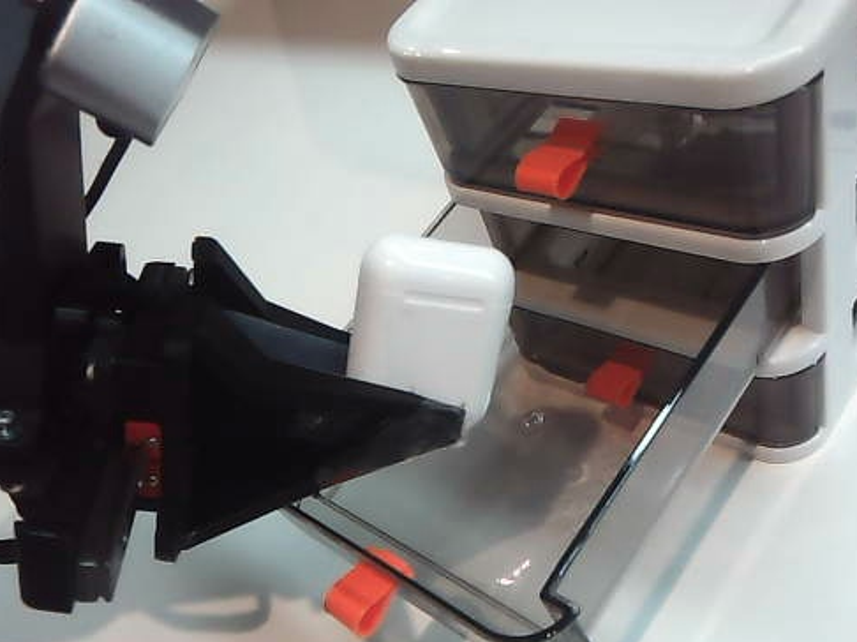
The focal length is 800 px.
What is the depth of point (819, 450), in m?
0.29
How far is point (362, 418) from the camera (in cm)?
21.2
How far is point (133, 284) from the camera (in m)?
0.22
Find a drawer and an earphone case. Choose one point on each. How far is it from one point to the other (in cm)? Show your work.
Drawer: at (630, 496), depth ≈ 20.2 cm
Earphone case: at (427, 325), depth ≈ 21.4 cm
Gap in the image plane ≈ 6.8 cm
Depth gap = 21.4 − 20.2 = 1.2 cm
Total distance = √(gap in the image plane² + depth gap²) = √(6.8² + 1.2²) = 6.9 cm
